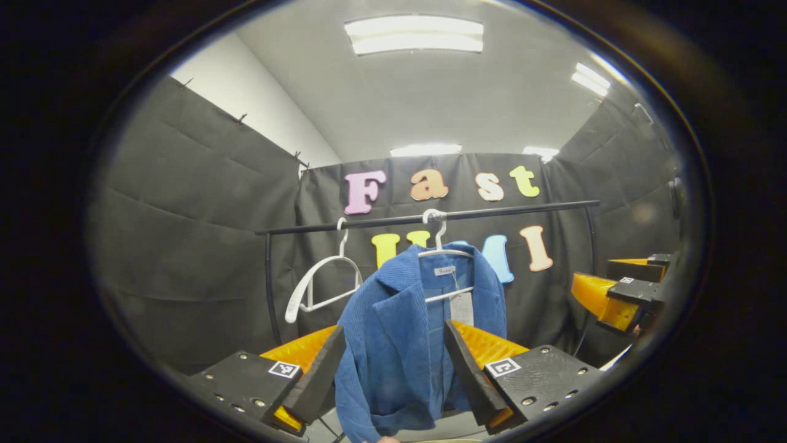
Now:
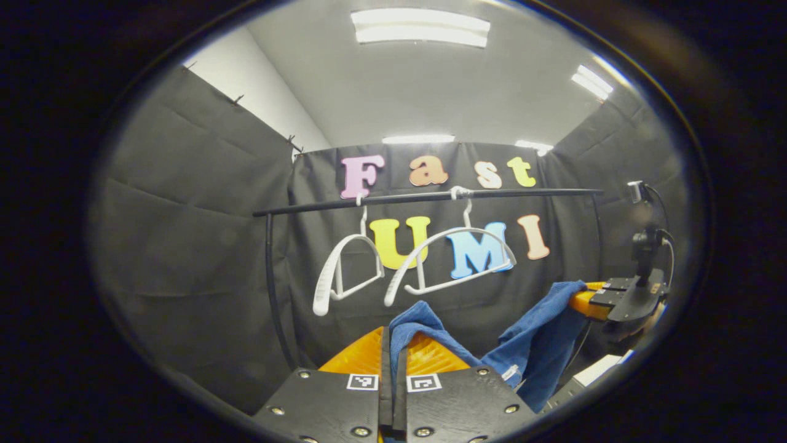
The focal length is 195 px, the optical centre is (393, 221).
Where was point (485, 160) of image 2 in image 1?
[486, 172]
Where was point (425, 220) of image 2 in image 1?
[425, 234]
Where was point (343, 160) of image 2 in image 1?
[346, 176]
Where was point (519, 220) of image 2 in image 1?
[521, 232]
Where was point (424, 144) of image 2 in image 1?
[426, 157]
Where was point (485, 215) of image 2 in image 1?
[485, 228]
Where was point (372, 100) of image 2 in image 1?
[377, 113]
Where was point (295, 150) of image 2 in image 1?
[301, 166]
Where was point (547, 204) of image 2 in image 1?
[551, 214]
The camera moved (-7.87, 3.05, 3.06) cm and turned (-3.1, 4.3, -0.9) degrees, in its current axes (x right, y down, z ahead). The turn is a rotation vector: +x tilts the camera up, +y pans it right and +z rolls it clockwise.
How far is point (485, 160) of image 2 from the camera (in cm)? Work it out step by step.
Match in image 1: (486, 172)
Lens distortion: too large to triangulate
Depth by eye ≈ 114.6 cm
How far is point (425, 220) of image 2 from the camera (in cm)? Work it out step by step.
Match in image 1: (425, 234)
Lens distortion: small
Without the rotation = (425, 234) rotated by (3.1, -4.3, 0.9) degrees = (410, 224)
Disparity in x = 410 − 425 = -15 px
Pixels from centre = 410 − 393 = 17 px
Depth = (focal length × move right − pixels from centre × move ahead) / disparity = (195 × (-7.87) − 17 × 3.06) / (-15) = (-1534.65 − 52.02) / (-15) = -1586.67 / (-15) = 105.8 cm
